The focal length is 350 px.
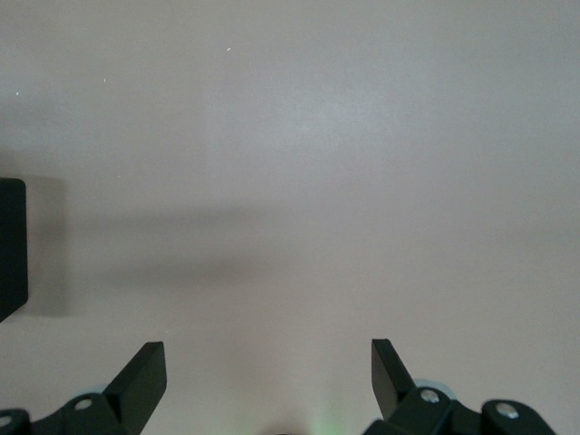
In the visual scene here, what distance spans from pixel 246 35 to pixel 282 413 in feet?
2.27

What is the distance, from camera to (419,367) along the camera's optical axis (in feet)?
2.24

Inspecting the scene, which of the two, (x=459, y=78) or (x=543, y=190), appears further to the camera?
(x=543, y=190)

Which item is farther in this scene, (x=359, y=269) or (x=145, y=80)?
(x=359, y=269)

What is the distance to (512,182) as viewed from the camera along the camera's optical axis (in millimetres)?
626

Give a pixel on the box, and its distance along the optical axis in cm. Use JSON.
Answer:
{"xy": [11, 245], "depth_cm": 55.3}

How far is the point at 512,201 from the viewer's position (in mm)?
632

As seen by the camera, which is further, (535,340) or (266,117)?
(535,340)

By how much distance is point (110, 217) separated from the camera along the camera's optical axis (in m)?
0.60

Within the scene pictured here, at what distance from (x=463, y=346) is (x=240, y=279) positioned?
0.45 meters

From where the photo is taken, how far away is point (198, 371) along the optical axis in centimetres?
66.0

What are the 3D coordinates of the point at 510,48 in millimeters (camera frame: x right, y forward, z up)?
(368, 584, 287)

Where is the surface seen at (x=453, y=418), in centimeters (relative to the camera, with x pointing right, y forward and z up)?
(4.6, 9.8, -5.6)

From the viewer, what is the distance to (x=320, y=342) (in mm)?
662

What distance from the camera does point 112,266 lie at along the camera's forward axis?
61.7 centimetres

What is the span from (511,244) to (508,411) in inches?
25.74

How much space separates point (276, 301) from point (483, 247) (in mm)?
394

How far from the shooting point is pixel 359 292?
0.65 metres
